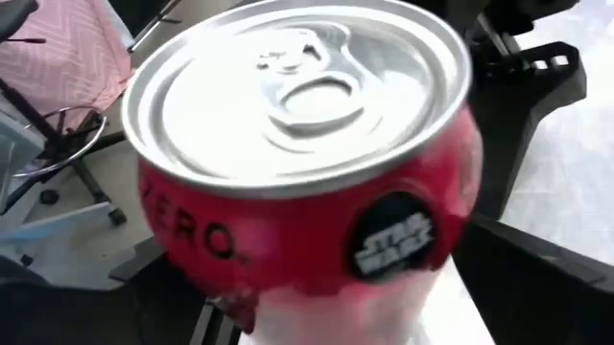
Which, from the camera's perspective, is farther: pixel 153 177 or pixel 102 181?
pixel 102 181

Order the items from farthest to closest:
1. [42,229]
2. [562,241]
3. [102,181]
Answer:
1. [102,181]
2. [42,229]
3. [562,241]

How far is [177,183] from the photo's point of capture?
60 millimetres

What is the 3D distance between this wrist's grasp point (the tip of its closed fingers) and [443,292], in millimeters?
74

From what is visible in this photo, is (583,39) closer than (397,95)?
No

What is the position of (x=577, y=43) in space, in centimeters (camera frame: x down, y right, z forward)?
(-10.9, 22.8, 26.1)

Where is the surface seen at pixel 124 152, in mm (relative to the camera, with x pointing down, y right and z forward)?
(-96, -912, 1545)

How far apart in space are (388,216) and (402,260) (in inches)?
0.45

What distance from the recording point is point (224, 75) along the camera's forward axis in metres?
0.075

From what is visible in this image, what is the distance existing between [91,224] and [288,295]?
4.904 feet

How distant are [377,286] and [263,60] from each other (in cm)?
5.8

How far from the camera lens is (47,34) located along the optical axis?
152.4 cm

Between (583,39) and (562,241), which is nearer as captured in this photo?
(562,241)

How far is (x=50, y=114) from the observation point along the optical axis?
154.8 cm

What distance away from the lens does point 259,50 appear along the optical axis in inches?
3.09

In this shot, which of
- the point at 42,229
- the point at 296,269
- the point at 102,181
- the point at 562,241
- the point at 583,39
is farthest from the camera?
the point at 102,181

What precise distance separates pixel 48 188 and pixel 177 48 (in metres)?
1.704

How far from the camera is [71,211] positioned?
1308mm

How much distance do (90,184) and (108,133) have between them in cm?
45.5

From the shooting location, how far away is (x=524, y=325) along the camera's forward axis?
7.3cm

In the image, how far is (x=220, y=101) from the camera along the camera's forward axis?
71 millimetres

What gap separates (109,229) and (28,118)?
1.924 ft

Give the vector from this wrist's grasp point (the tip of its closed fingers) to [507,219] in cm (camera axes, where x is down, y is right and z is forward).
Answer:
(0.7, 9.6, 5.5)

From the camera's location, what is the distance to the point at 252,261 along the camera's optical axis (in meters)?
0.061

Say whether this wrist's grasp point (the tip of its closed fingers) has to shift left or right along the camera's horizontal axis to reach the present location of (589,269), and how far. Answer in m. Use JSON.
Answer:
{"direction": "right", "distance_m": 0.048}

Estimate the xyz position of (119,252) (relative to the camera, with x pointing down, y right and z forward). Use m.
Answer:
(0.301, -0.702, 1.156)

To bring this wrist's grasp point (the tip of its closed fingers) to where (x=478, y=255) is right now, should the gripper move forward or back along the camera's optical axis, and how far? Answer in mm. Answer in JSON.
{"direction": "back", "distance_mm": 20}
